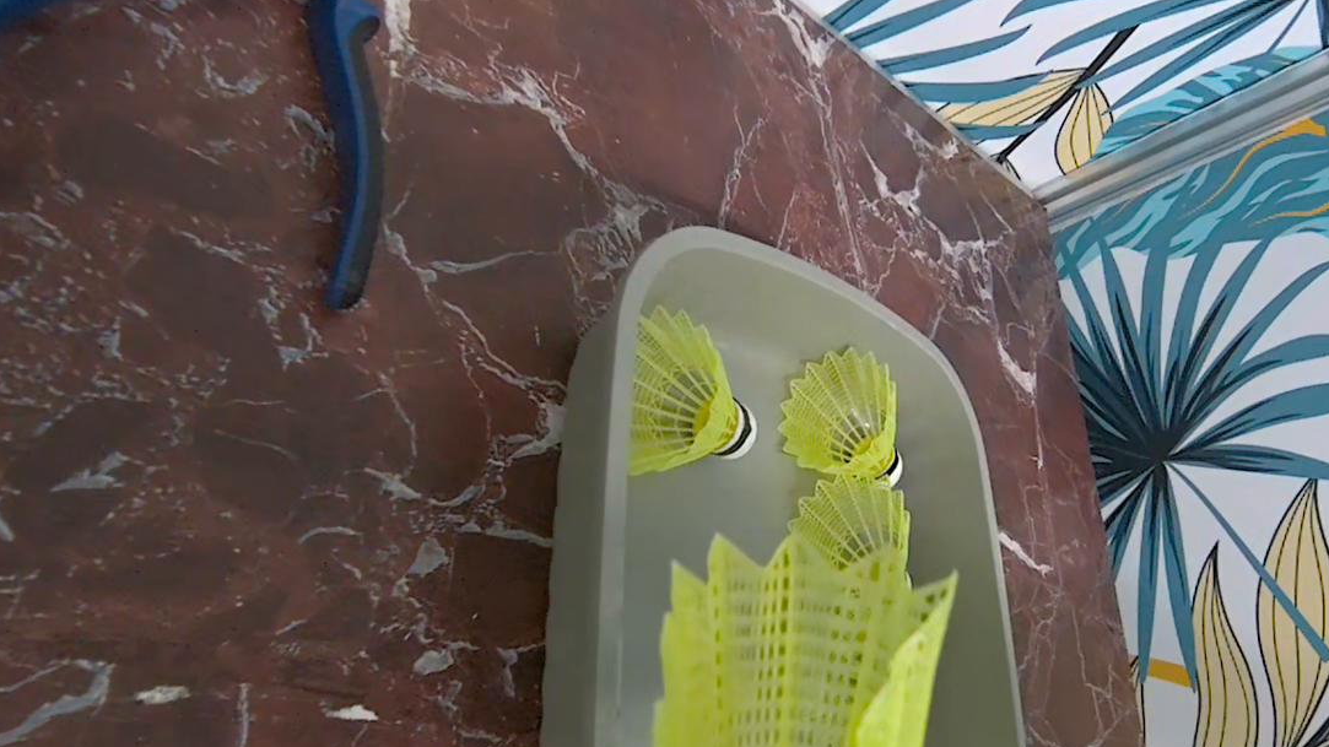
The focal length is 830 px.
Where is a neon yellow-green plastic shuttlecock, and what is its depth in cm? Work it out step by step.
Position in the image: (687, 411)
Opposite edges: (691, 319), (691, 461)
Size in pixels = 461 - 319 = 142 px
True size ~ 5.2 cm
Depth = focal length * true size / size in pixels = 830 * 5.2 / 142 = 30.4 cm
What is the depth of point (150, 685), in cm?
21.7
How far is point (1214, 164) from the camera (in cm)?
79.0
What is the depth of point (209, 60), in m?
0.27
